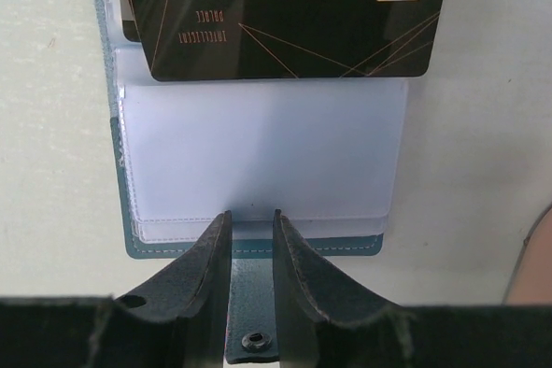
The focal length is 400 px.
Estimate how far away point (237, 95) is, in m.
0.134
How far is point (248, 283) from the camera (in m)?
0.160
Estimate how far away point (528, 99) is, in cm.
15.2
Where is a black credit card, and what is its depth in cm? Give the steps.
Position in the image: (247, 14)
Edge pixels: (134, 16), (438, 16)
Apparent span = 438 − 134 = 304 px
Actual span ≈ 8.9 cm
Distance from the camera = focal length × actual span / apparent span = 400 × 8.9 / 304 = 11.7 cm
